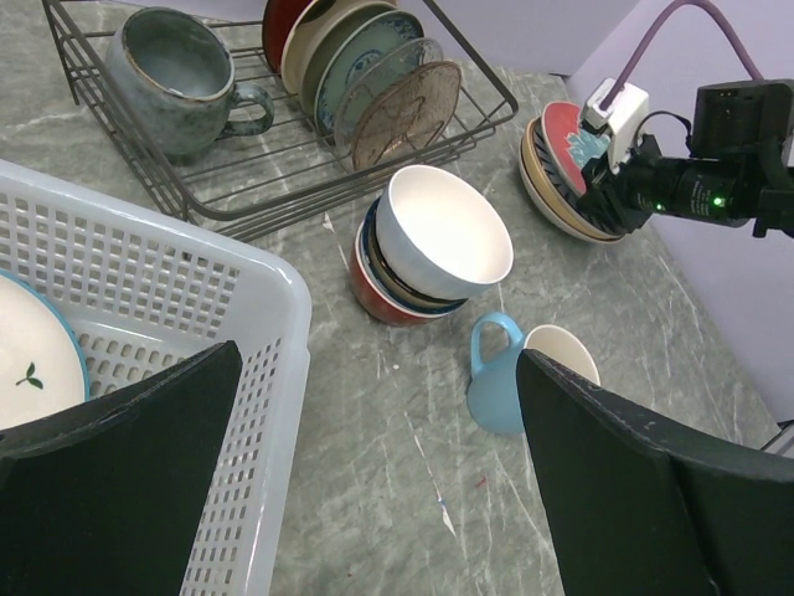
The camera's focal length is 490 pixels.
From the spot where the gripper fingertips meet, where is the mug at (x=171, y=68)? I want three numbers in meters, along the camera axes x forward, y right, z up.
(0.245, -0.177, 0.208)
